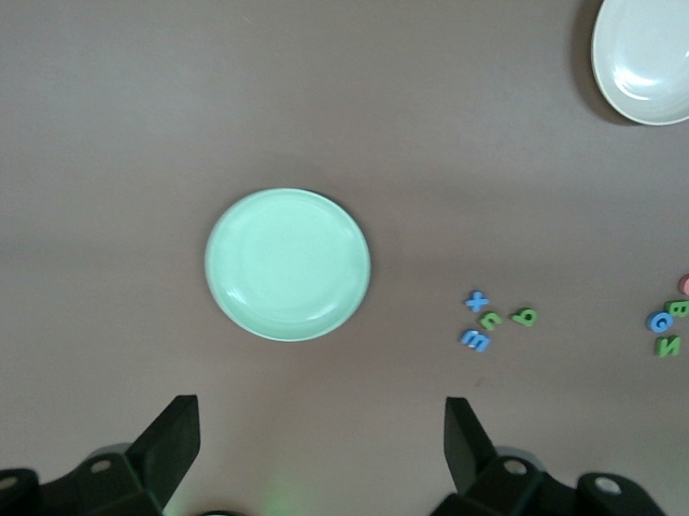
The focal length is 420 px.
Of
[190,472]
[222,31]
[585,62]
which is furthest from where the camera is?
[190,472]

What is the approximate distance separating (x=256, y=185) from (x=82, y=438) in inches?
17.67

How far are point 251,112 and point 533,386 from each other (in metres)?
0.56

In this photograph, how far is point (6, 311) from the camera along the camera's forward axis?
21.11 inches

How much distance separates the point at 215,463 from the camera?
62.7 centimetres

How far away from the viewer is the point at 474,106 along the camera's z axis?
511mm

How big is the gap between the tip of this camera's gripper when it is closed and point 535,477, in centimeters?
8.5

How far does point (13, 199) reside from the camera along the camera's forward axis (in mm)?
498

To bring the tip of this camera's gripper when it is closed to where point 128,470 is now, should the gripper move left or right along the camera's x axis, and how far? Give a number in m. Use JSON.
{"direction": "left", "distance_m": 0.044}

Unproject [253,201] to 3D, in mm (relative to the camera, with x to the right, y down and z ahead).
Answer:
(-114, -74, 502)

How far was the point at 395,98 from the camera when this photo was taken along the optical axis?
1.644 ft

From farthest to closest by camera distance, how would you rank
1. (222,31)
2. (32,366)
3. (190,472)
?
(190,472) → (32,366) → (222,31)

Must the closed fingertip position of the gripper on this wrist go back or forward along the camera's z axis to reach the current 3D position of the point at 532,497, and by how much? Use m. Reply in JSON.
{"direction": "back", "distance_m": 0.070}

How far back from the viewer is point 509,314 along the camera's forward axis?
0.59 metres

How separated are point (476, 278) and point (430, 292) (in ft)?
0.22

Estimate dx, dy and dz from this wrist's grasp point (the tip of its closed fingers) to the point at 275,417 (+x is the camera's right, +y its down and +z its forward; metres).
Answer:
(-0.097, 0.166, 0.448)

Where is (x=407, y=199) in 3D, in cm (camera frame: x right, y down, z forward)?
(7.6, -8.1, 53.6)

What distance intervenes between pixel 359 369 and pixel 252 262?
216 millimetres

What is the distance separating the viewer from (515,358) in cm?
61.7

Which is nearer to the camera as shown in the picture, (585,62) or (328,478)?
(585,62)

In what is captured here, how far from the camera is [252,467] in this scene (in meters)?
0.63

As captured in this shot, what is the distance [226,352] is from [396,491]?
360 millimetres

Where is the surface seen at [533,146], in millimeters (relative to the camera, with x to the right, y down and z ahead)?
(237, -148, 530)

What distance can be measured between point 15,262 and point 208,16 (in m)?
0.38

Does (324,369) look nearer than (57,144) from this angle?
No

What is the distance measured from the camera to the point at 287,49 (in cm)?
47.7

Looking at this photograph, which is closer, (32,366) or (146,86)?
(146,86)
